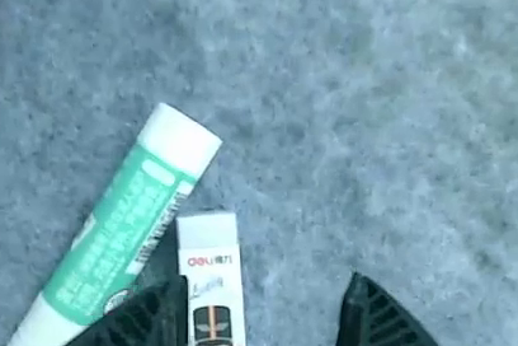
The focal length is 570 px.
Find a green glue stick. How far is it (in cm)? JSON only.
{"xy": [119, 241], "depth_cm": 14.7}
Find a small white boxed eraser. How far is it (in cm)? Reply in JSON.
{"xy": [215, 342], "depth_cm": 14.2}
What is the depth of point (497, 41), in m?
0.158
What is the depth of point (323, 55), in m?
0.160
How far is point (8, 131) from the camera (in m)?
0.163
